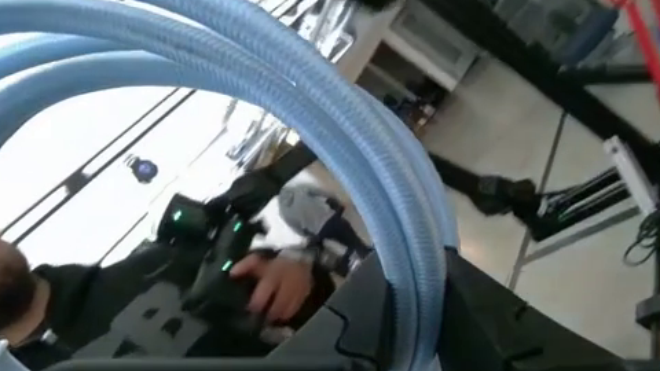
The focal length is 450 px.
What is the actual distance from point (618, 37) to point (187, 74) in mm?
3882

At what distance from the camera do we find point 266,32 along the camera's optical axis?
7.0 centimetres

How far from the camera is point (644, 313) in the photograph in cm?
51.4

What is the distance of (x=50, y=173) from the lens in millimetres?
2280

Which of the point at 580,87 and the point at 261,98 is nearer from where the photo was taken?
the point at 261,98

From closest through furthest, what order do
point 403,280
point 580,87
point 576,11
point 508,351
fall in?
point 508,351 → point 403,280 → point 580,87 → point 576,11

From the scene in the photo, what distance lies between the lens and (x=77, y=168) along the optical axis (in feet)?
7.810

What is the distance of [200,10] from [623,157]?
2.354 ft

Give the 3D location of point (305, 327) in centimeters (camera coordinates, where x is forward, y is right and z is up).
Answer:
(6.6, -0.3, -2.1)

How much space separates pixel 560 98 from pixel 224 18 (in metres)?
0.672

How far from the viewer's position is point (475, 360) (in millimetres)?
70

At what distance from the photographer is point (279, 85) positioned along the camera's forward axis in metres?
0.073

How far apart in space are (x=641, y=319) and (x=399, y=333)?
58.6 centimetres

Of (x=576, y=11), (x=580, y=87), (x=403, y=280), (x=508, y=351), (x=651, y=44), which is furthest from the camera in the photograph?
(x=576, y=11)

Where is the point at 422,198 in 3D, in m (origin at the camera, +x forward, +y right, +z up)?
(0.076, 0.016, -0.002)

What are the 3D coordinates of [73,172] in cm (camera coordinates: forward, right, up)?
(235.1, -129.7, 6.6)

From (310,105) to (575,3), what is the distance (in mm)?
3983

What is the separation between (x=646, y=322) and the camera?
511 mm

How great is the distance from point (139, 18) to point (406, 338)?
74 millimetres

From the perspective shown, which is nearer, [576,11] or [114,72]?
[114,72]

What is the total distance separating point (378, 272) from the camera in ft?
0.290

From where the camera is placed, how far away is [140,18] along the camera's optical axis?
0.238 feet

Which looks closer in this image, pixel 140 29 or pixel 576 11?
pixel 140 29
